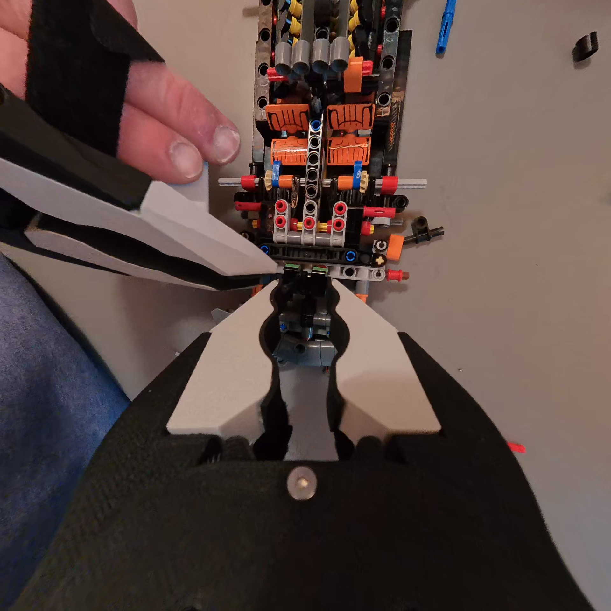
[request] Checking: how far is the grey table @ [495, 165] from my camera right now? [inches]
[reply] 5.8
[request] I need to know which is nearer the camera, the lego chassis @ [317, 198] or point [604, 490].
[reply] lego chassis @ [317, 198]
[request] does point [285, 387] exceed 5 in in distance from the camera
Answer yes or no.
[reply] yes
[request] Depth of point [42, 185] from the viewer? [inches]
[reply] 3.0
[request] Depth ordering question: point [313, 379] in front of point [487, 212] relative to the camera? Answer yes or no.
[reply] no
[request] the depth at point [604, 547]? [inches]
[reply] 6.5
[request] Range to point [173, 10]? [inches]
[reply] 6.6
